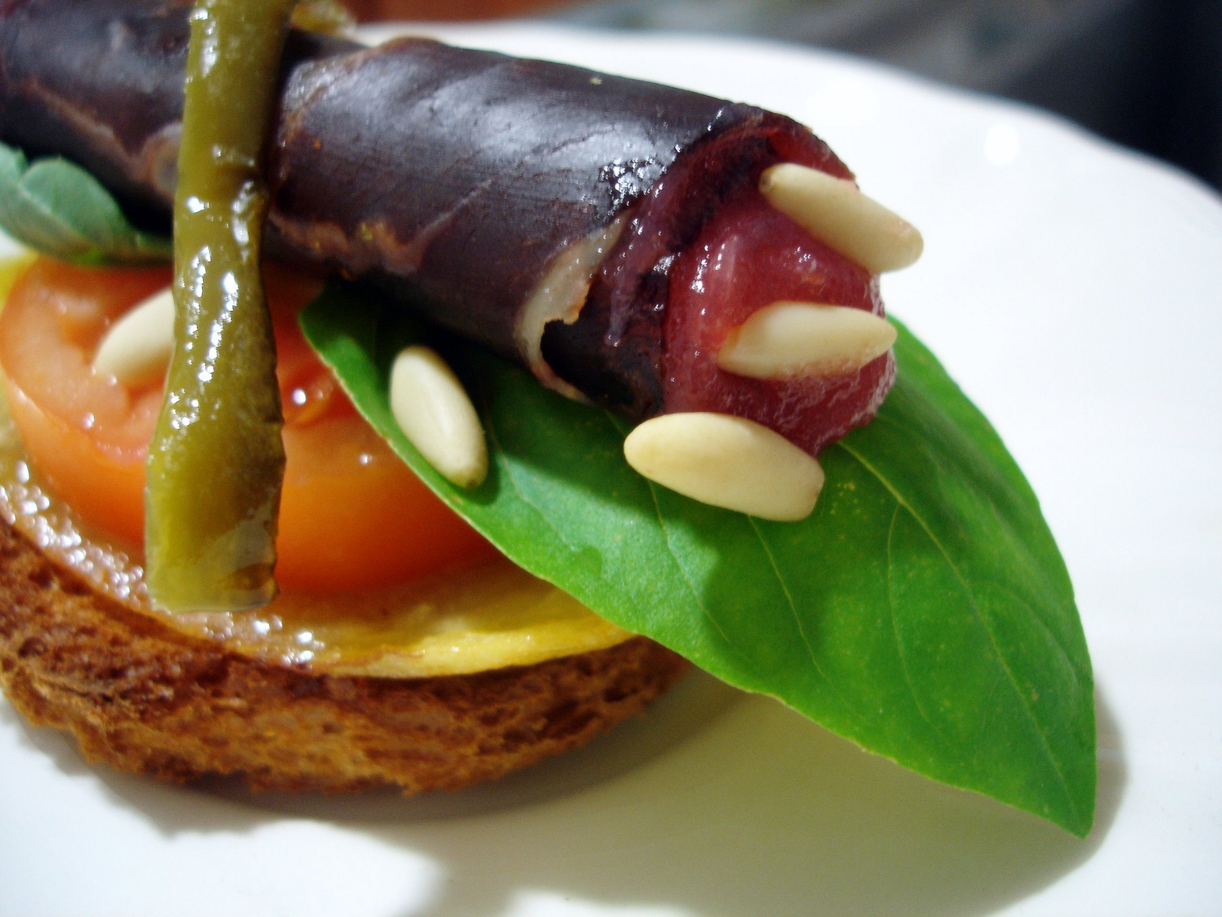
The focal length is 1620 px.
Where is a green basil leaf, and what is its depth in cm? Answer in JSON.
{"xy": [815, 592], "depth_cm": 10.7}
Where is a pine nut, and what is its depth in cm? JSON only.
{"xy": [726, 463], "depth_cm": 10.3}
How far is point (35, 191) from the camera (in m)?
0.126
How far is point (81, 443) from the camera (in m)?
0.119
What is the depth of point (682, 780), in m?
0.126
